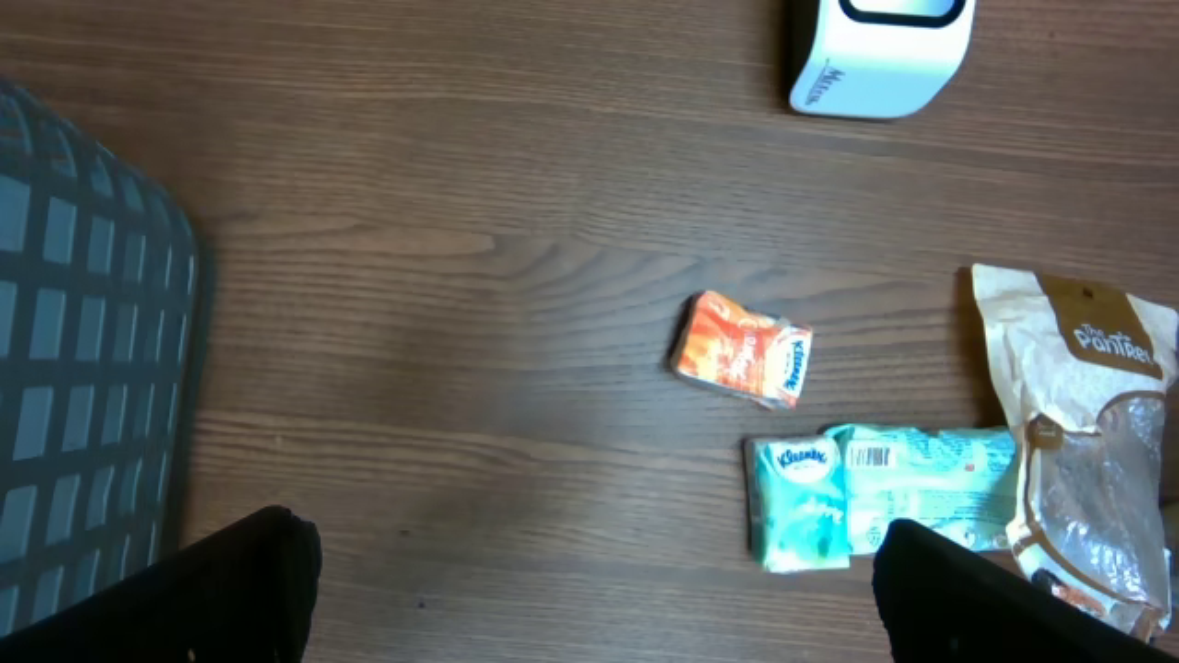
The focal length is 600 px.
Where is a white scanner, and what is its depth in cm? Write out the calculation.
Location: (877, 63)
Endpoints: (796, 59), (962, 59)
Apparent span = 962 - 796 = 166 px
Actual span ≈ 9.2 cm
Distance = focal length · actual span / apparent span = 600 · 9.2 / 166 = 33.3 cm
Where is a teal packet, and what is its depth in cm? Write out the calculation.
Location: (793, 466)
Endpoints: (793, 439), (802, 569)
Apparent span = √((802 - 793)² + (569 - 439)²) = 130 px
Actual span ≈ 7.5 cm
Distance = focal length · actual span / apparent span = 600 · 7.5 / 130 = 34.6 cm
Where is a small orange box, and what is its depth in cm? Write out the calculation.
Location: (743, 350)
Endpoints: (685, 329), (803, 372)
Apparent span = √((803 - 685)² + (372 - 329)²) = 126 px
Actual span ≈ 7.3 cm
Distance = focal length · actual span / apparent span = 600 · 7.3 / 126 = 34.8 cm
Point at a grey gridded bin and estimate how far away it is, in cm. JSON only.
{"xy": [96, 232], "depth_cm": 23.9}
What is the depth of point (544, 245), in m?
0.377
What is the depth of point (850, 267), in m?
0.388
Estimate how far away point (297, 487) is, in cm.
35.6
